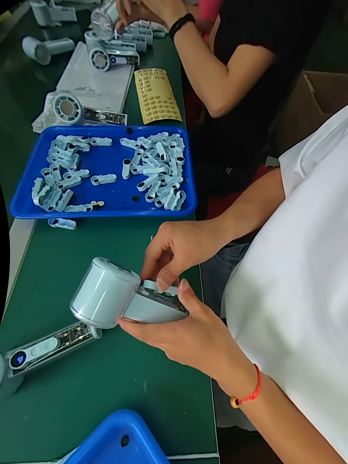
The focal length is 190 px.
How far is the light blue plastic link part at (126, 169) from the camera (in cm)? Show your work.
Edge pixels: (127, 158), (126, 180)
Real size ≈ 4.6 cm
Size in the image = √((127 - 126)² + (180 - 158)²) = 22 px
Depth = focal length · real size / size in the image = 190 · 4.6 / 22 = 39.7 cm
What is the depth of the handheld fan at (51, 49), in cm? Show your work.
Edge pixels: (21, 45), (75, 47)
Real size ≈ 16.6 cm
Size in the image = √((75 - 21)² + (47 - 45)²) = 54 px
Depth = focal length · real size / size in the image = 190 · 16.6 / 54 = 58.4 cm
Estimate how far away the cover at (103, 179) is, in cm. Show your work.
Edge pixels: (90, 181), (116, 177)
Real size ≈ 5.5 cm
Size in the image = √((116 - 90)² + (181 - 177)²) = 26 px
Depth = focal length · real size / size in the image = 190 · 5.5 / 26 = 40.2 cm
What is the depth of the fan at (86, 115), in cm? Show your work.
Edge pixels: (53, 100), (126, 125)
Real size ≈ 17.7 cm
Size in the image = √((126 - 53)² + (125 - 100)²) = 77 px
Depth = focal length · real size / size in the image = 190 · 17.7 / 77 = 43.7 cm
